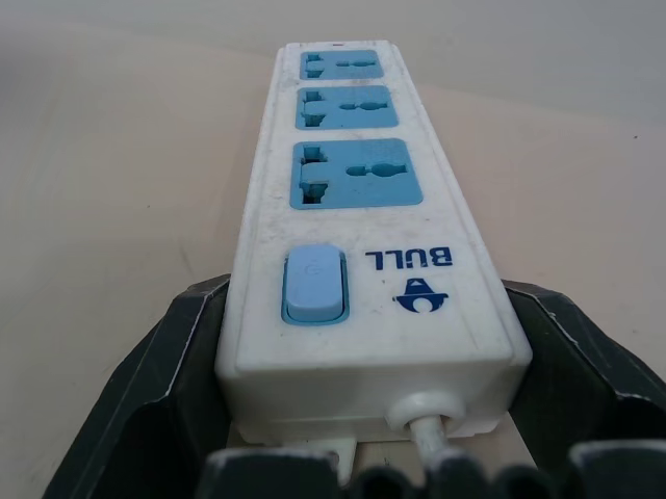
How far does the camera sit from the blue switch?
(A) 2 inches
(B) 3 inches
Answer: B
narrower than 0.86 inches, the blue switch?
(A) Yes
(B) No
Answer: A
